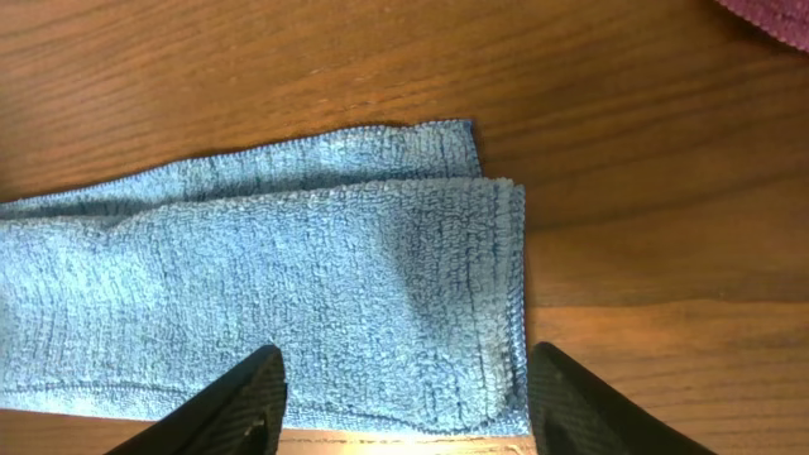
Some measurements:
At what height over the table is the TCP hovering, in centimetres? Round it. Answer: 6
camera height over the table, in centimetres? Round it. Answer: 15
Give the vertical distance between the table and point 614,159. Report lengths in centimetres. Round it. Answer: 0
